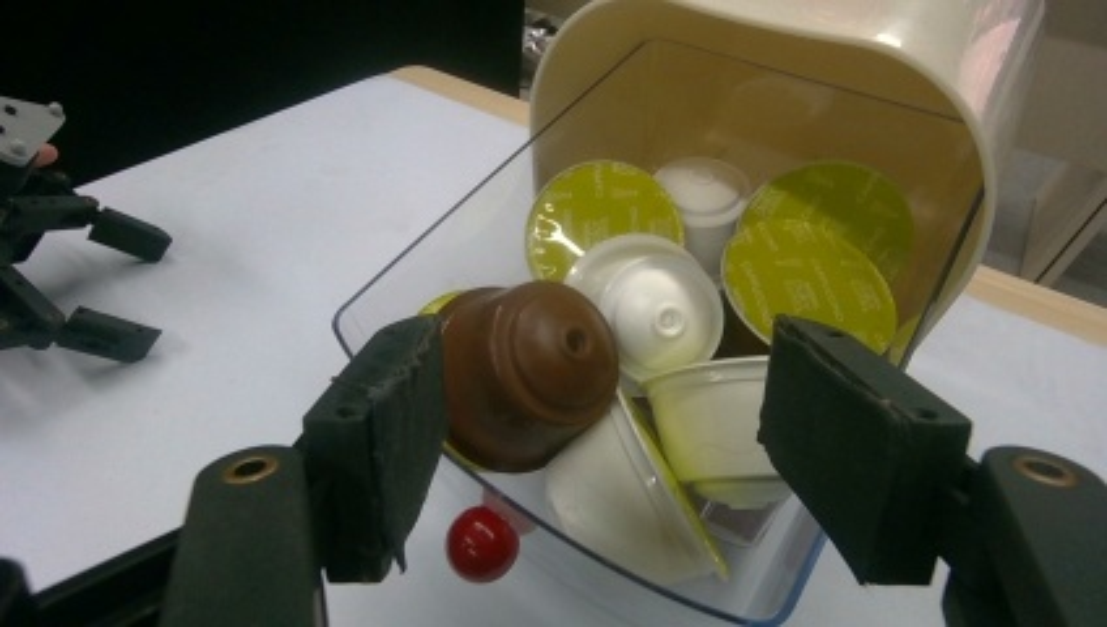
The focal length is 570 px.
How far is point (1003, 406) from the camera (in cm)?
31.9
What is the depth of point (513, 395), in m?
0.128
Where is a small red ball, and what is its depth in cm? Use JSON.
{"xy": [481, 544], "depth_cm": 12.8}
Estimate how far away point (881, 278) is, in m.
0.168
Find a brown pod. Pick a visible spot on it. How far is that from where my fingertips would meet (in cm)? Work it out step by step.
Where the fingertips would meet: pixel (597, 346), depth ≈ 11.2 cm
Brown pod: pixel (531, 374), depth ≈ 12.8 cm
Ahead = object depth − fingertip depth = 12.8 − 11.2 = 1.6 cm
Right of the fingertips ≈ -1.4 cm
Down from the fingertips ≈ 0.7 cm
Distance = √(ahead² + right² + down²) = √(1.6² + (-1.4)² + 0.7²) = 2.2 cm
